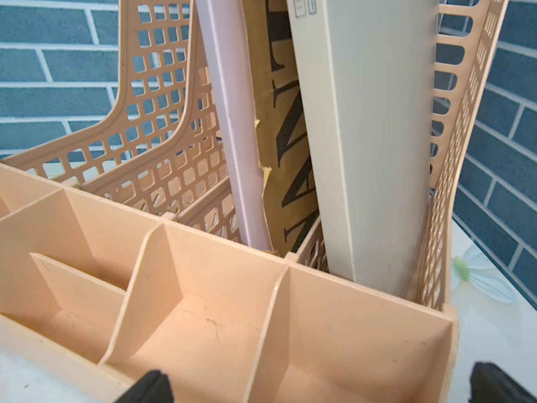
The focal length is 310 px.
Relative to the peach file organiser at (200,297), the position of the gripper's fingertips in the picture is lower.
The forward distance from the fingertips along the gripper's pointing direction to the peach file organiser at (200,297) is 96 millimeters.
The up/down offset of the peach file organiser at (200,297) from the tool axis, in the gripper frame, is 60 millimeters down.
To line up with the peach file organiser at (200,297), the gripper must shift left.
